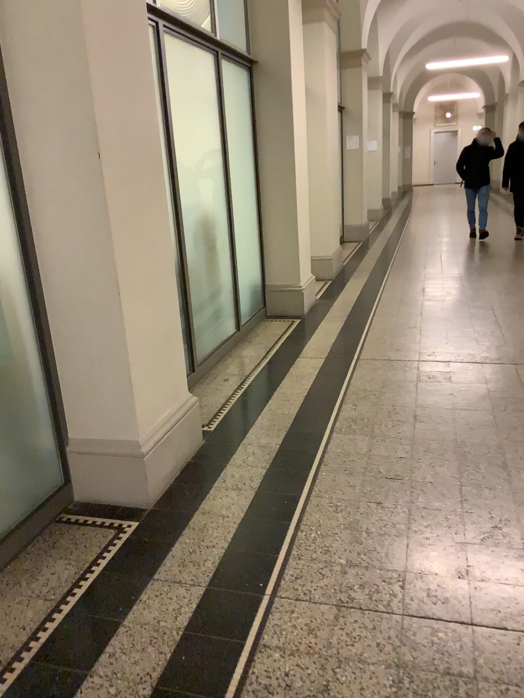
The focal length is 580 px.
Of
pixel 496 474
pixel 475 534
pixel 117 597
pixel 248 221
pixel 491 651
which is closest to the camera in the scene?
pixel 491 651

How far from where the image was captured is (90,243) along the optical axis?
2184 mm

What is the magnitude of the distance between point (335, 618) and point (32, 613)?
965 millimetres

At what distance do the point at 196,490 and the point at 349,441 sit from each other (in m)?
0.82

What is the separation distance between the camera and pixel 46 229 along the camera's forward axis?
221 cm

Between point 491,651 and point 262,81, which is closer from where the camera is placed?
point 491,651

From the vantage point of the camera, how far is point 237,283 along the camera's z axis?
4.69 m

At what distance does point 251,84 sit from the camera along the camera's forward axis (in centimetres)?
493

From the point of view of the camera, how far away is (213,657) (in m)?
1.66

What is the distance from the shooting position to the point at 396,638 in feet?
5.53

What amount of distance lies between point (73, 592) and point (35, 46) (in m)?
1.87

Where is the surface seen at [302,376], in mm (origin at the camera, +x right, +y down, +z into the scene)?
(276, 229, 3803)

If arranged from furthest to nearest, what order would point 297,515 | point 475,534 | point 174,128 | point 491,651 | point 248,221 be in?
point 248,221 → point 174,128 → point 297,515 → point 475,534 → point 491,651

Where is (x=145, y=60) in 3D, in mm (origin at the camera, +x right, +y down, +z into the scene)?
(-470, -1138, 2348)

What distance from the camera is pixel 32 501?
229 cm

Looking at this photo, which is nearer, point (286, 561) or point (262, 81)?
point (286, 561)

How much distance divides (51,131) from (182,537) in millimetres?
1574

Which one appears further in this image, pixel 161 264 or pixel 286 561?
pixel 161 264

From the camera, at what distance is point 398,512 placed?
228 centimetres

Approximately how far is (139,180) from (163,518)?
137 cm

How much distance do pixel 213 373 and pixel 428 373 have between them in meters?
1.40

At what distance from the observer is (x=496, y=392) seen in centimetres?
334

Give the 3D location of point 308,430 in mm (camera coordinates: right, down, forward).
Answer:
(249, 470, 3045)
